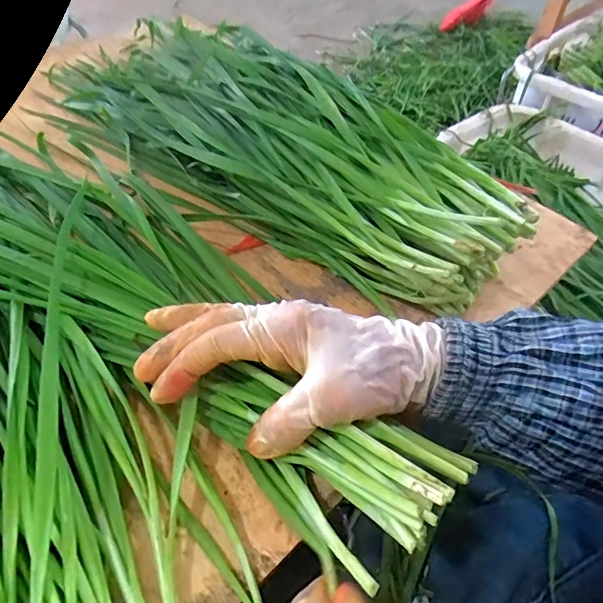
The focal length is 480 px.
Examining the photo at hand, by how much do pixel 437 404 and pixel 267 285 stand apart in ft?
0.506

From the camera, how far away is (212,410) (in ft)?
0.849

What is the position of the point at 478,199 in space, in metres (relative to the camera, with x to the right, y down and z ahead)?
(0.121, -0.070, 0.326)

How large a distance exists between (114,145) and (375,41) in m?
1.866

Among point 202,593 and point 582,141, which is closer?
point 202,593

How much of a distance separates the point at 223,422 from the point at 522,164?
28.49 inches

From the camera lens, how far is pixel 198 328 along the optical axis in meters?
0.253

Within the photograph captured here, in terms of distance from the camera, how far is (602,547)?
0.313 m

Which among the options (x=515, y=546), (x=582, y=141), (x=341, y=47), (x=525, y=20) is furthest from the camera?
(x=525, y=20)

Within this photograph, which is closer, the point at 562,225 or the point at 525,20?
the point at 562,225

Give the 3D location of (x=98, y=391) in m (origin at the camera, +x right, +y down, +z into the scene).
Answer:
(-0.110, 0.048, 0.257)

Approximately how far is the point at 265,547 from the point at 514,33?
2.495 metres

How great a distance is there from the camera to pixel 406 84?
1.638m

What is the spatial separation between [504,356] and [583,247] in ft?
0.765

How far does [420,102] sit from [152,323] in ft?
4.883

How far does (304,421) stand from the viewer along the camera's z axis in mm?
216

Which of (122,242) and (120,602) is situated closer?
(120,602)

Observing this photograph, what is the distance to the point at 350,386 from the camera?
21.9cm

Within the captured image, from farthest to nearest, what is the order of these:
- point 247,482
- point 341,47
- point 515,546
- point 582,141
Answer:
1. point 341,47
2. point 582,141
3. point 515,546
4. point 247,482

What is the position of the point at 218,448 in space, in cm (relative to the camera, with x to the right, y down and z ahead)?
(-4.6, 8.1, 26.5)

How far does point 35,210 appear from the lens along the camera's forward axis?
372 mm

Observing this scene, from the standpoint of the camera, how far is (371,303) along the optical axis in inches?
13.32

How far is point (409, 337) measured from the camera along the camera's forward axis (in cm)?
24.0
